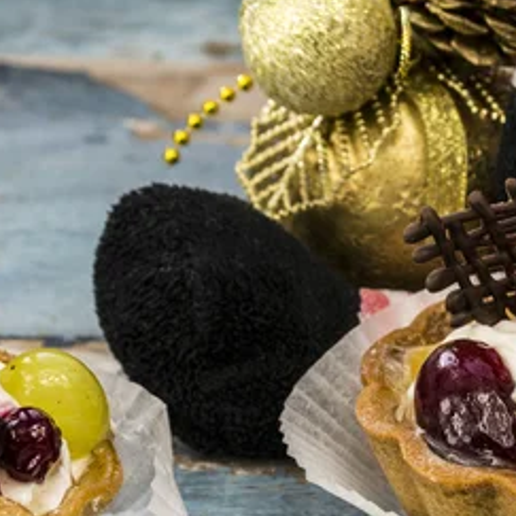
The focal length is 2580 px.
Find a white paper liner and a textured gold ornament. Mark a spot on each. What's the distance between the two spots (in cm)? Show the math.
White paper liner: pixel (370, 489), depth ≈ 46.8 cm
Textured gold ornament: pixel (374, 168), depth ≈ 52.7 cm
Difference across the image ≈ 6.2 cm
Depth difference = 52.7 - 46.8 = 5.9 cm
Straight-line distance = √(difference across the image² + depth difference²) = √(6.2² + 5.9²) = 8.6 cm
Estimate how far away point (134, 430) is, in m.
0.474
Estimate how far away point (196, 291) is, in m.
0.479
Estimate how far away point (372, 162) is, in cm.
52.7
